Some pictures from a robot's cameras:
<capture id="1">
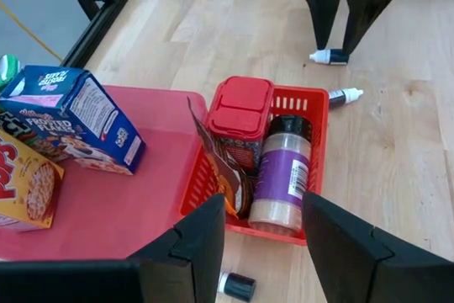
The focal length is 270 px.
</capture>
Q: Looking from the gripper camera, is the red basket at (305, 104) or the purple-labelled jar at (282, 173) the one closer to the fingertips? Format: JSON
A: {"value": "purple-labelled jar"}
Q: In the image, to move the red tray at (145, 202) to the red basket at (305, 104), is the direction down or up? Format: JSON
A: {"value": "up"}
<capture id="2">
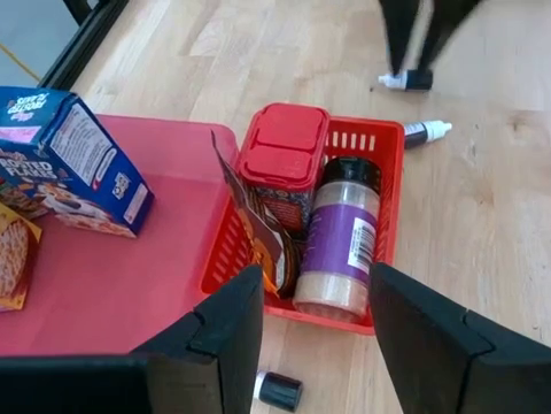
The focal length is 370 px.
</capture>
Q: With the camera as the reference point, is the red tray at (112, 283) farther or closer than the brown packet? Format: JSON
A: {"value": "farther"}
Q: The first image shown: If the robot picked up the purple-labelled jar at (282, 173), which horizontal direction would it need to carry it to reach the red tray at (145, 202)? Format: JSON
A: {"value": "left"}
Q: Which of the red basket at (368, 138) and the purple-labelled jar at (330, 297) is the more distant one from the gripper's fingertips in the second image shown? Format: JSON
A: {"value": "red basket"}
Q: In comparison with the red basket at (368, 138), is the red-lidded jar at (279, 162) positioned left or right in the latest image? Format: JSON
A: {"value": "left"}
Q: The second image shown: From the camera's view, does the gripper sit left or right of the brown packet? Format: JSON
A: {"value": "right"}
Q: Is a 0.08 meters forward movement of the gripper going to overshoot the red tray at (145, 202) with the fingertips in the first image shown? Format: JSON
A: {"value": false}
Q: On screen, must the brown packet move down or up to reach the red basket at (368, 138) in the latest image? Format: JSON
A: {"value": "up"}
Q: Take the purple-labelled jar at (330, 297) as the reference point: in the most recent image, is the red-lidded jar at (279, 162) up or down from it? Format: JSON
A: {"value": "up"}
